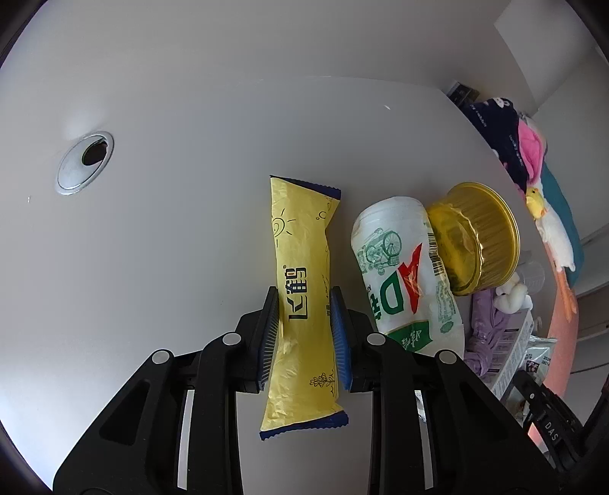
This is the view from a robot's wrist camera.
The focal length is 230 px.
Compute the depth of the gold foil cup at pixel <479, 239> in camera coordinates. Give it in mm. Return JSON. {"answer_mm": 105}
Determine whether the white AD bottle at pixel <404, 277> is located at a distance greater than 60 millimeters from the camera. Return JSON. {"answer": true}
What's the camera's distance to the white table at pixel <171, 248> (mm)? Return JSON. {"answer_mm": 118}
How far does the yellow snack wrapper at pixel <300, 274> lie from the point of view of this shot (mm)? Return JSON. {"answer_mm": 112}
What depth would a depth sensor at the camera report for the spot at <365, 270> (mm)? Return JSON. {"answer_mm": 120}
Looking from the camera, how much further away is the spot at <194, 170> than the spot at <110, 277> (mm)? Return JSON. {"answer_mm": 40}
